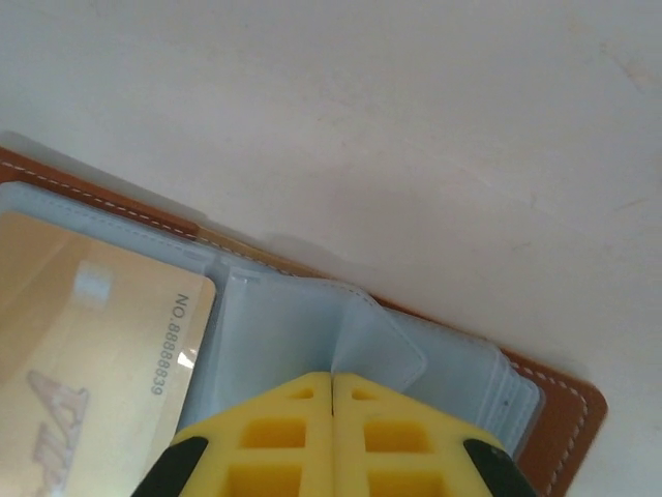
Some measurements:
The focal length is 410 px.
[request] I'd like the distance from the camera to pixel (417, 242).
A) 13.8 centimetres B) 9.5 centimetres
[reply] B)
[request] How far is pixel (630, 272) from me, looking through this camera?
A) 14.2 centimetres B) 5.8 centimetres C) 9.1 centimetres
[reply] C)
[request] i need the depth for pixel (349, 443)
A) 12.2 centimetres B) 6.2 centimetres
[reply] B)
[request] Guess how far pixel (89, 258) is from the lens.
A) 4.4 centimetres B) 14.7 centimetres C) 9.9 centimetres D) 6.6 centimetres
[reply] C)
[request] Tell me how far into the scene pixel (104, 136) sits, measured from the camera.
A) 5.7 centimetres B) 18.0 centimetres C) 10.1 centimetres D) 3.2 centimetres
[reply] C)
